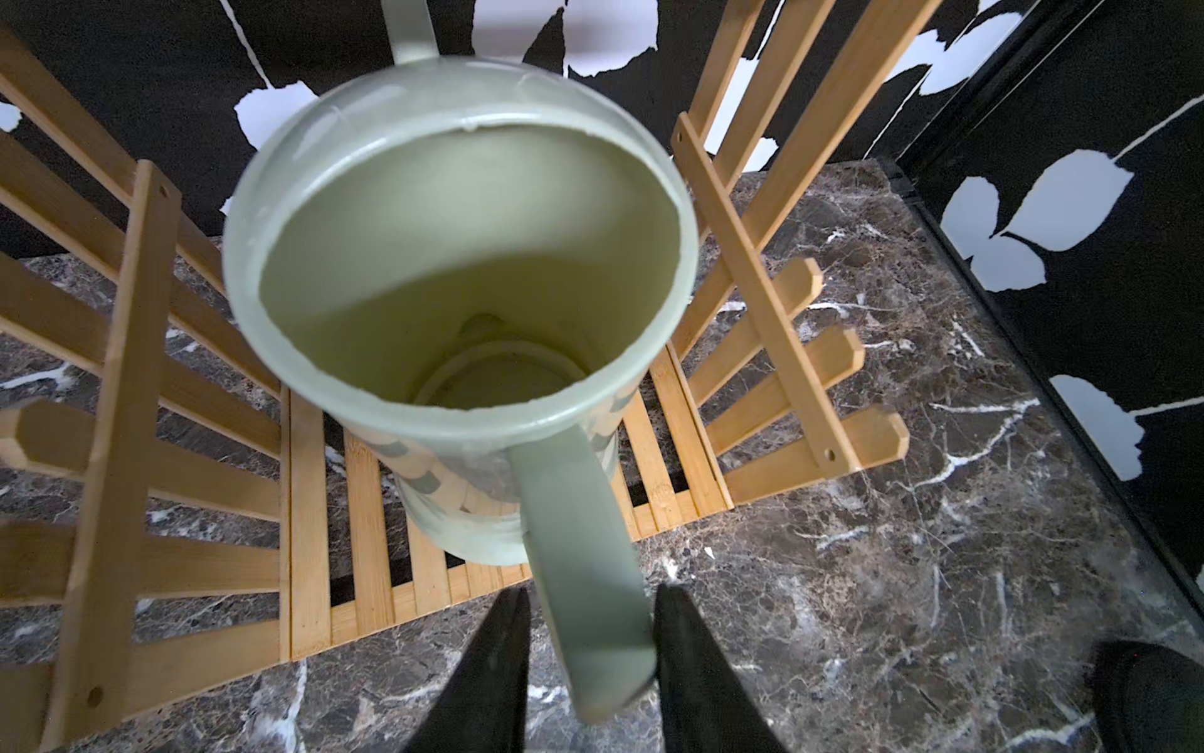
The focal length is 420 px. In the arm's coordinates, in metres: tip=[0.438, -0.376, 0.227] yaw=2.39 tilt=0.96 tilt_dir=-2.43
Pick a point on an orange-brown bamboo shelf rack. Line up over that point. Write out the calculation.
Orange-brown bamboo shelf rack: at (94, 566)
Where the gripper would land: (591, 603)
Offset right in the image: about -0.152 m
Offset up in the image: about 0.011 m
Image right, in the arm's axes = (cos(yaw), sin(yaw)) = (cos(2.39), sin(2.39)) = (-0.731, 0.683)
Image up, in the arm's axes = (-sin(yaw), cos(yaw)) = (-0.683, -0.731)
Move = offset right * image right + offset up * image up = -0.152 * (-0.731, 0.683) + 0.011 * (-0.683, -0.731) = (0.104, -0.112) m
Goal = tip + move = (0.438, -0.376) + (0.104, -0.112) = (0.542, -0.488) m
Distance to move = sqrt(0.104^2 + (-0.112)^2) = 0.153 m
Lined up before the move (within 0.02 m)? 0.153 >= 0.02, so no
